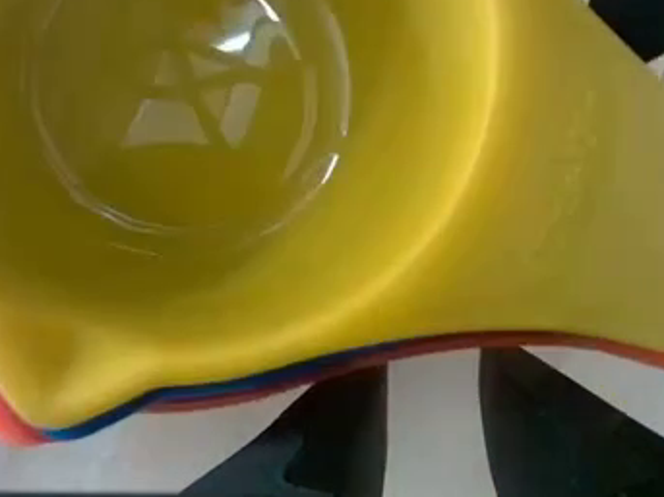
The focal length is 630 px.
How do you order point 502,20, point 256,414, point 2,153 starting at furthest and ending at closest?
point 256,414 > point 2,153 > point 502,20

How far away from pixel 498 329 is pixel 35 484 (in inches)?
3.74

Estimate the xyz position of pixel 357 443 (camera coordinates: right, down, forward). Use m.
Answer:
(0.003, 0.021, 0.068)

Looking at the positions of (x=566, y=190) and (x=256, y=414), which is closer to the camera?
(x=566, y=190)

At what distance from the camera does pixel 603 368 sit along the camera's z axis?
147 millimetres

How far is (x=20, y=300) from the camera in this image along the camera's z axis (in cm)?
6.3

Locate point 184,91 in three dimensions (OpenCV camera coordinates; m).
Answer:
(-0.024, -0.026, 0.106)

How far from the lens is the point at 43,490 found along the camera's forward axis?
0.393 feet

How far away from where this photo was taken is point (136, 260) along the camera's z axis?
3.66 inches

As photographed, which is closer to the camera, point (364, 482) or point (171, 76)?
point (364, 482)

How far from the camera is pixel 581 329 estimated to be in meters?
0.075

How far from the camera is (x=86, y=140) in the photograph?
10.3 centimetres

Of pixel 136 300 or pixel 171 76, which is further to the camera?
pixel 171 76

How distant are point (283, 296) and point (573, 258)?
35 millimetres

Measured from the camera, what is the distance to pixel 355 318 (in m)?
0.065

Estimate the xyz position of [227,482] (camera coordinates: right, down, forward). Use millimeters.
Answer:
(-10, 23, 61)

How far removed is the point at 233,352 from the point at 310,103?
57 millimetres

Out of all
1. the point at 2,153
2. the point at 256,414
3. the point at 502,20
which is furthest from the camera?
the point at 256,414

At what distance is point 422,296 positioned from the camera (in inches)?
2.60

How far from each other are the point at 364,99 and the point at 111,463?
0.083m

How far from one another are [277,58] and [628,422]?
78 millimetres

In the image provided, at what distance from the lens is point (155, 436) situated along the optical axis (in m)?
0.124

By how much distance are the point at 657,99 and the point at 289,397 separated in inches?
3.45
